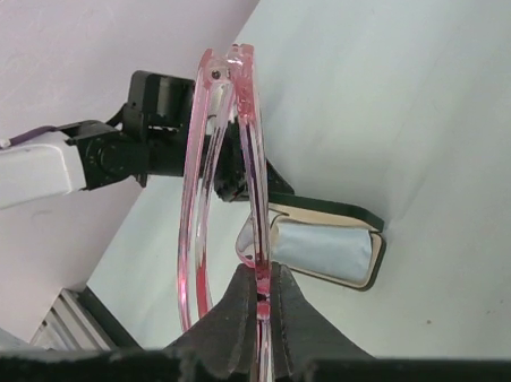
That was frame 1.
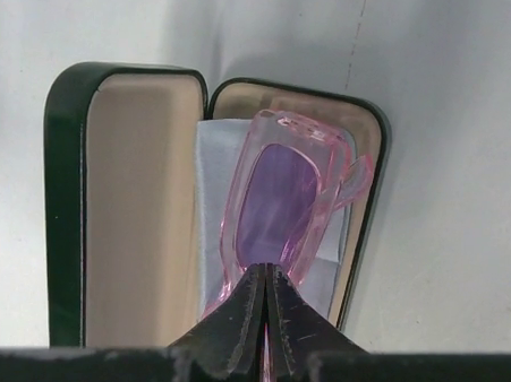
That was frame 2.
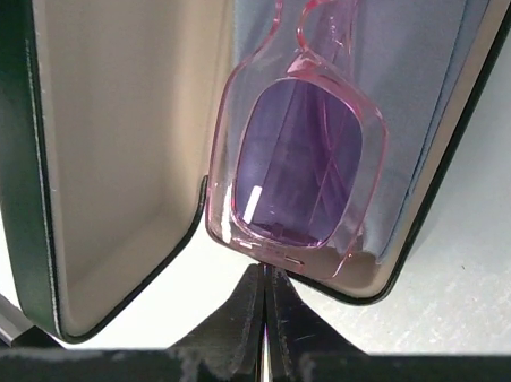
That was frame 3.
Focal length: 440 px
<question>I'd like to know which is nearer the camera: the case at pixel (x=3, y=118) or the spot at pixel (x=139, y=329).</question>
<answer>The case at pixel (x=3, y=118).</answer>
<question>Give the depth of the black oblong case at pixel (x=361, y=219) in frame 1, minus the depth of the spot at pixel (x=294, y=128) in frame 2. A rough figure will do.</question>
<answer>31 centimeters.</answer>
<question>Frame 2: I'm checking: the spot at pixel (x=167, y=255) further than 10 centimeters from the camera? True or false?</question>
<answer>True.</answer>
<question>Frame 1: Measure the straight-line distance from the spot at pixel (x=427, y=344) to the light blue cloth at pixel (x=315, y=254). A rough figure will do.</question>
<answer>Roughly 17 centimeters.</answer>
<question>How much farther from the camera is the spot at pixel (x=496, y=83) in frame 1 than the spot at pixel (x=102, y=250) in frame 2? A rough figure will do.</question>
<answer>38 centimeters.</answer>
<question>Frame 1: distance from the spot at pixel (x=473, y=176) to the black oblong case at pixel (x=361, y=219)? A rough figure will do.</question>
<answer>Roughly 14 centimeters.</answer>
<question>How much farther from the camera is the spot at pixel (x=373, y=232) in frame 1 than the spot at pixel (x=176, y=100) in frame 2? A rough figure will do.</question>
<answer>35 centimeters.</answer>
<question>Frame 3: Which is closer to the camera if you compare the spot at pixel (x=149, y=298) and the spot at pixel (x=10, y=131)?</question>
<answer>The spot at pixel (x=10, y=131).</answer>
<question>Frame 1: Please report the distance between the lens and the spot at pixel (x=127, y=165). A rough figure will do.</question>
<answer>Roughly 49 centimeters.</answer>
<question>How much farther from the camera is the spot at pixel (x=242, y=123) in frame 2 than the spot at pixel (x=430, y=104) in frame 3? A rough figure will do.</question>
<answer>5 centimeters.</answer>
